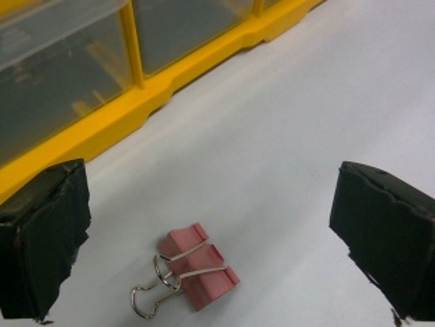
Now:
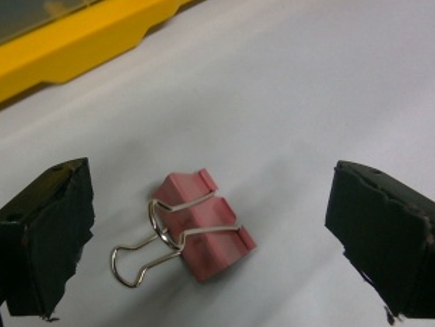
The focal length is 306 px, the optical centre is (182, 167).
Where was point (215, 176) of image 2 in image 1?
[206, 227]
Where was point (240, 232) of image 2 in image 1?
[227, 271]
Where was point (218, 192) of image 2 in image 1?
[209, 241]
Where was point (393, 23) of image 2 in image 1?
[349, 85]
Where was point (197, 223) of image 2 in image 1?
[192, 267]
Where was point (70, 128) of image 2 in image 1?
[95, 196]
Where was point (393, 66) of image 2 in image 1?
[350, 122]
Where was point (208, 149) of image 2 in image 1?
[201, 205]
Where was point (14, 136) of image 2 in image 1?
hidden
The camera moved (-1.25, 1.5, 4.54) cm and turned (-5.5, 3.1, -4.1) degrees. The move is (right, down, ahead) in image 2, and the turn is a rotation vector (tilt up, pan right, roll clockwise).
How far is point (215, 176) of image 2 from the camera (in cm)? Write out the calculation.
In image 1: (206, 227)
Lens distortion: small
Without the rotation = (206, 227) rotated by (5.5, -3.1, 4.1) degrees = (186, 198)
Parallax in x = 186 - 215 = -29 px
Pixels from centre = 186 - 182 = 4 px
Depth = (focal length * move right - pixels from centre * move ahead) / parallax = (306 * (-1.25) - 4 * 4.54) / (-29) = (-382.5 - 18.16) / (-29) = -400.66 / (-29) = 13.8 cm
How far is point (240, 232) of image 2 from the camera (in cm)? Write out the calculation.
In image 1: (227, 271)
Lens distortion: small
Without the rotation = (227, 271) rotated by (5.5, -3.1, 4.1) degrees = (203, 241)
Parallax in x = 203 - 240 = -37 px
Pixels from centre = 203 - 182 = 21 px
Depth = (focal length * move right - pixels from centre * move ahead) / parallax = (306 * (-1.25) - 21 * 4.54) / (-37) = (-382.5 - 95.34) / (-37) = -477.84 / (-37) = 12.9 cm
